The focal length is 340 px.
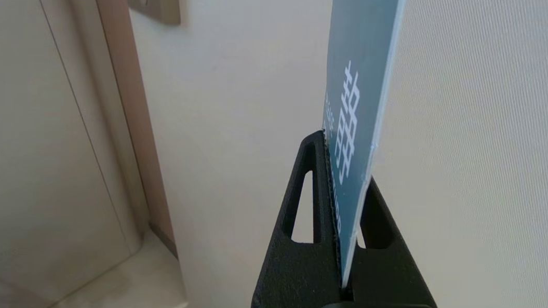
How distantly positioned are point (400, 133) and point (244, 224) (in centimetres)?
32.7

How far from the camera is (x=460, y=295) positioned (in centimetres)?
29.5

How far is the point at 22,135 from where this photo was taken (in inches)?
28.21

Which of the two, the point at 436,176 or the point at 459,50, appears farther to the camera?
the point at 436,176

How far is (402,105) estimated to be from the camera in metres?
0.251

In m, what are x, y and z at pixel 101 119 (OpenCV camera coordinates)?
(-0.416, -0.084, 0.830)

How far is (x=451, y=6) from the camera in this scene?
0.199 m

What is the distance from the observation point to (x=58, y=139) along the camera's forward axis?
773mm

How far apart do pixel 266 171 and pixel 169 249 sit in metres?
0.792

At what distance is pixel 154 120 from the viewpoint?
56.9cm

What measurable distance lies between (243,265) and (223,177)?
0.635 ft

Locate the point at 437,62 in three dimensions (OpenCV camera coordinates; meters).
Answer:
(0.110, -0.062, 0.219)

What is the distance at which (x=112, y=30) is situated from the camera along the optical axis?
75.2 cm

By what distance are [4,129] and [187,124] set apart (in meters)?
0.449

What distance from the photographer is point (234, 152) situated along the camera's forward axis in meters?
0.449

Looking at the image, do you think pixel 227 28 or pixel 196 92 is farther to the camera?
pixel 196 92
